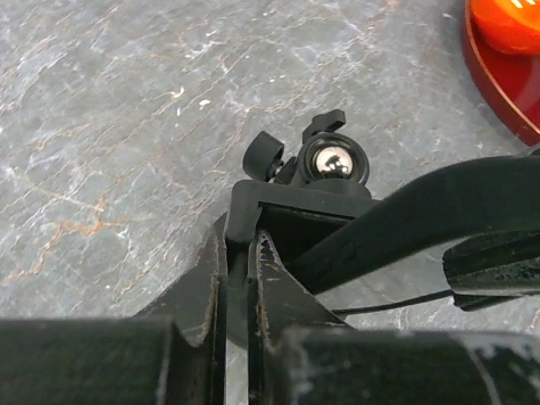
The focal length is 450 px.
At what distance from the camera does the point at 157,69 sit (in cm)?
37.7

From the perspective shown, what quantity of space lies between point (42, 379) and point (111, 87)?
369 mm

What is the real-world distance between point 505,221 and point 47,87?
376 millimetres

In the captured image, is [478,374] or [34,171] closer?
[478,374]

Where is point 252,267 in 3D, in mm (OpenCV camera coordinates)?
(-4, 16, 112)

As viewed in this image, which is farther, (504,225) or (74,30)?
(74,30)

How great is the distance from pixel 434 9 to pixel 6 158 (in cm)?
42.0

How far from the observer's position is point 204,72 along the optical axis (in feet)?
1.255

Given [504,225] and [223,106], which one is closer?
[504,225]

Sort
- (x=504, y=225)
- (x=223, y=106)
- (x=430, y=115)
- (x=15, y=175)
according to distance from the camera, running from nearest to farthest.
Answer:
1. (x=504, y=225)
2. (x=15, y=175)
3. (x=223, y=106)
4. (x=430, y=115)

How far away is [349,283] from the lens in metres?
0.112

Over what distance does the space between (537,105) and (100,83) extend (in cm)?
38.9

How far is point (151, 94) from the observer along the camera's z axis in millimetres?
367

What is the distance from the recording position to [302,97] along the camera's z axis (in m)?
0.387

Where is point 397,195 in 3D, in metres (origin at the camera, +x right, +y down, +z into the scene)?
(0.022, -0.001, 0.080)

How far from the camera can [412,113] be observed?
0.396 metres

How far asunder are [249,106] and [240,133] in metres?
0.028

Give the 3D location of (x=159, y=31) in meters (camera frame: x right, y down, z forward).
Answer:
(-0.100, -0.155, 0.393)

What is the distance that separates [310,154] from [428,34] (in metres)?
0.340

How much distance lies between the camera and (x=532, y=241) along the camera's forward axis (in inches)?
3.55

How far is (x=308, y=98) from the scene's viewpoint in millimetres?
387

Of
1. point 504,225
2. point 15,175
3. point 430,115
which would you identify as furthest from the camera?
point 430,115

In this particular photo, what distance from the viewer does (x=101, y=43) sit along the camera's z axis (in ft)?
1.243
